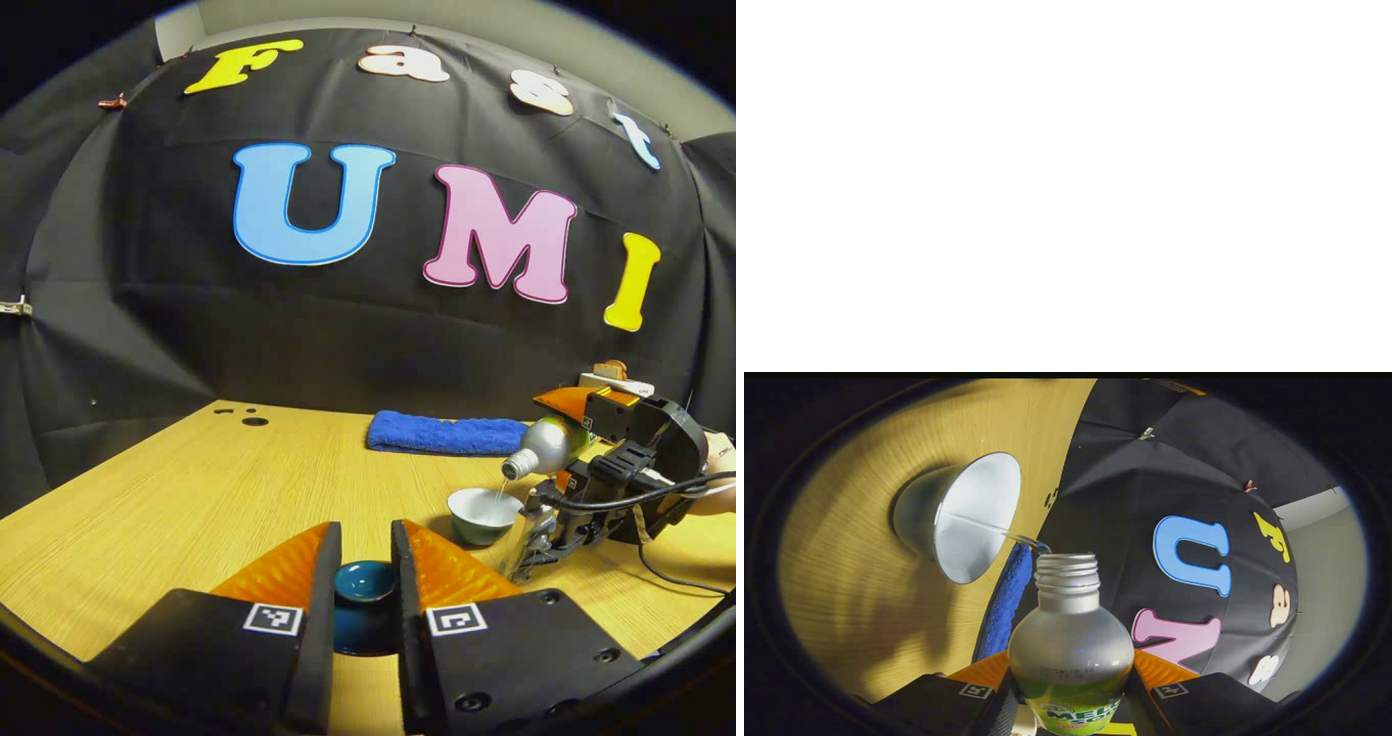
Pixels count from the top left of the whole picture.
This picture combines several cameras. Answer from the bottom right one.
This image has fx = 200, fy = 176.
What's the distance to pixel (x=1104, y=678) from the camera position?
Answer:
0.074 metres.
What's the camera depth reading for pixel (x=1140, y=452)?
Answer:
Depth: 0.708 metres.
Give me the depth of the bottle at pixel (x=1071, y=654).
Answer:
Looks like 0.075 metres.
